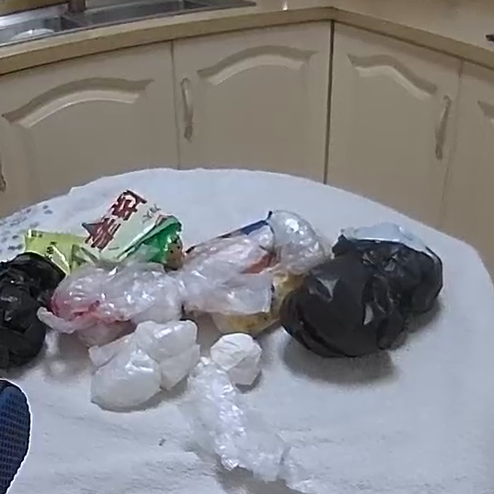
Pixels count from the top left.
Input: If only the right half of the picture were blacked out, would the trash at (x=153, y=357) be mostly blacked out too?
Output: no
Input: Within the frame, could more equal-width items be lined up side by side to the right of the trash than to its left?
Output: yes
